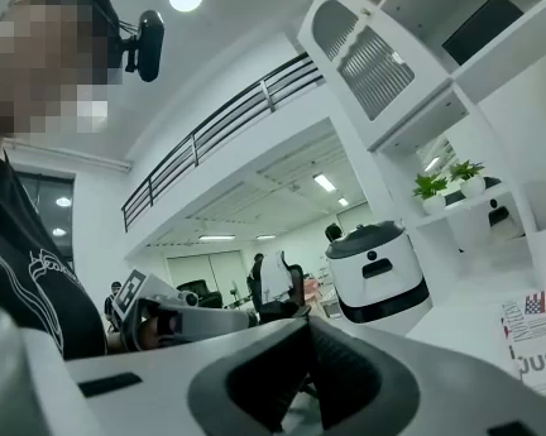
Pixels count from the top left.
**Taking depth into account, what's the distance between point (249, 75) and point (154, 143)? In feet, please. Return JSON.**
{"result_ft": 7.9}

**Pick the farther one: point (321, 82) or point (188, 135). Return JSON.**
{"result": "point (188, 135)"}

**need distance point (201, 102) to point (157, 231)
In feet, please. Return JSON.**
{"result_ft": 8.2}

